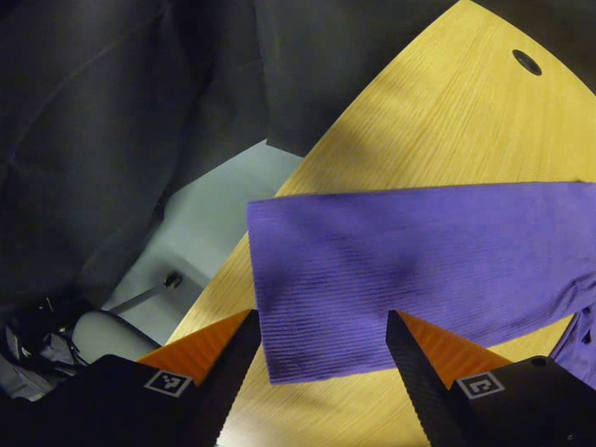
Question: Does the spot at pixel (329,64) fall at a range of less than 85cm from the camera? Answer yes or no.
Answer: Yes

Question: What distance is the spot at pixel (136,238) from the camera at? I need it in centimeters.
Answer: ~72.9cm

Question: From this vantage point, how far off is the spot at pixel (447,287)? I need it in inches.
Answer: ~6.4in

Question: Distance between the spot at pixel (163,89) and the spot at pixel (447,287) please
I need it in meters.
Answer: ~0.606m

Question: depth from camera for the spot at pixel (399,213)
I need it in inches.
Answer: ~6.7in

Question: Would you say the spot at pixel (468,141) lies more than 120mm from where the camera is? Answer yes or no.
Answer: Yes

